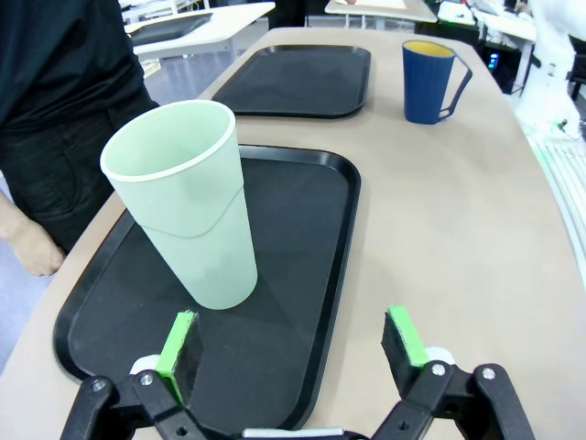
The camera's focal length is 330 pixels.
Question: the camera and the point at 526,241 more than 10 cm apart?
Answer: Yes

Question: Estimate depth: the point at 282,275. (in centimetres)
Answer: 30.4 cm

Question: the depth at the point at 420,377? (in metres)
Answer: 0.086 m

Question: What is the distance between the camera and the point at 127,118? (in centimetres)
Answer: 50.2 cm

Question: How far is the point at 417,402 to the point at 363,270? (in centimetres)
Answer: 23.1 cm

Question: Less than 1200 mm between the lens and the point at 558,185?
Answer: Yes

